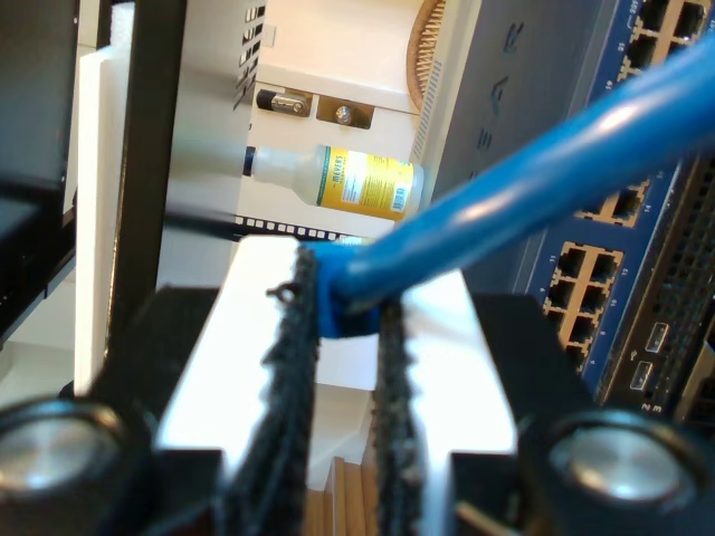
Prompt: The yellow label width (centimeters)? Tell me briefly.
Response: Just about 6.3 centimeters.

